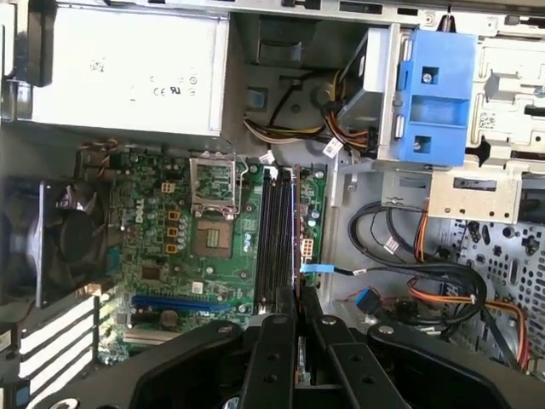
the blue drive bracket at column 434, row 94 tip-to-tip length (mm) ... 82
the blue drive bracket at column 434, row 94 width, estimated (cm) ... 4.6
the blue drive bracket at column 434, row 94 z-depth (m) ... 0.210
